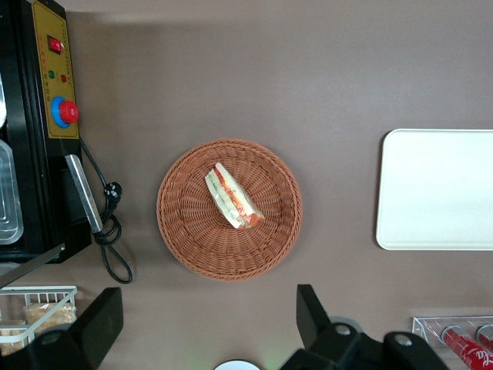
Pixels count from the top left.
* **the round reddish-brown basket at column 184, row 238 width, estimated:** 11.5 inches
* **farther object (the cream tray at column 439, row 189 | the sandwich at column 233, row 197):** the cream tray
